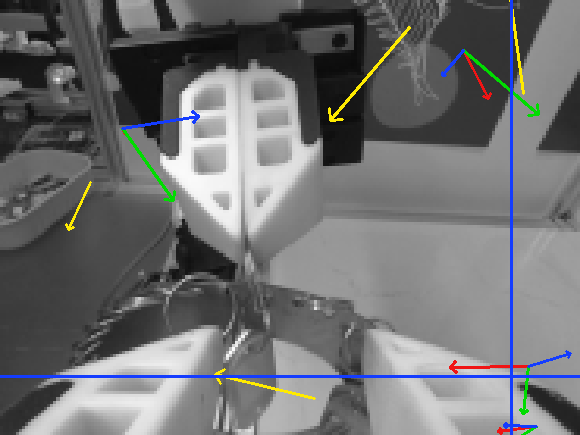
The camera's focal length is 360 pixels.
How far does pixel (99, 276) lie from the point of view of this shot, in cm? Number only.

56.7

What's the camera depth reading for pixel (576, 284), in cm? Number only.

62.4

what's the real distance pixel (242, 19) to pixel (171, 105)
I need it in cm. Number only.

5.5

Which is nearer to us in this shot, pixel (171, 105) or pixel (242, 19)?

pixel (171, 105)

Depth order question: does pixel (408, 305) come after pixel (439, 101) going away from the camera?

Nope.

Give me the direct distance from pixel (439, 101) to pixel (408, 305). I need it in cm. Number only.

39.9

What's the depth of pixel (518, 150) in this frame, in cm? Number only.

75.3

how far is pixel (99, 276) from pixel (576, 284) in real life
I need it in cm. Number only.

81.6

